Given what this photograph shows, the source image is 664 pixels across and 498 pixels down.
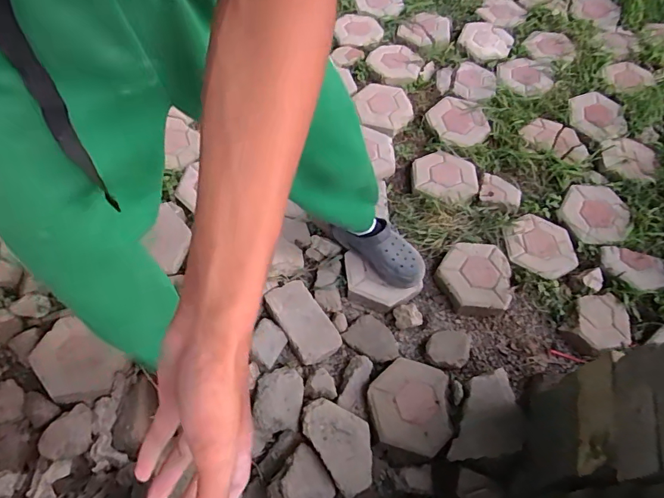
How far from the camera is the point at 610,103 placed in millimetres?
1484

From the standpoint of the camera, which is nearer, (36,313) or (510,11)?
(36,313)

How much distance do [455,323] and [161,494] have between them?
912 millimetres

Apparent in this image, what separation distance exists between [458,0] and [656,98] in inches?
32.03

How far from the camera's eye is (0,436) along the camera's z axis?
0.991 m

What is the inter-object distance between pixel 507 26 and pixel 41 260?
5.753 ft

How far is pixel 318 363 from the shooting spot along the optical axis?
3.553ft

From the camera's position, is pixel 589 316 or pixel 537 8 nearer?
pixel 589 316

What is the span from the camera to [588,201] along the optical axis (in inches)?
50.09

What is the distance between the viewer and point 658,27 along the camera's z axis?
161.4 cm

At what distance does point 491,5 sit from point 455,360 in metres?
1.451

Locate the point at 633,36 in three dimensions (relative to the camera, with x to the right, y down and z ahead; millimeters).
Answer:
(1100, -774, 1615)

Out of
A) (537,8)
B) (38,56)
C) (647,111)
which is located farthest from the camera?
(537,8)

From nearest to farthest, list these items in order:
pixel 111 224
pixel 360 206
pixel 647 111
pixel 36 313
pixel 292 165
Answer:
pixel 292 165 → pixel 111 224 → pixel 360 206 → pixel 36 313 → pixel 647 111

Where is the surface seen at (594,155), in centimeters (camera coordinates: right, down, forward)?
(82.3, -29.1, 139.0)

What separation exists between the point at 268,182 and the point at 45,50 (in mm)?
259

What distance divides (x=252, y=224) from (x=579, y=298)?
3.827 feet

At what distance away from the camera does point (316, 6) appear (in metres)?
0.280

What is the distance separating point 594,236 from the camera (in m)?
1.268

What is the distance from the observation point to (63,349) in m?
1.053

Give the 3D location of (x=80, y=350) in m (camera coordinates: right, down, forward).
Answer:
(-0.577, 0.233, 1.058)

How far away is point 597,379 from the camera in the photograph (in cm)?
80.3

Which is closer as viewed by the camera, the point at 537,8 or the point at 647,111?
the point at 647,111
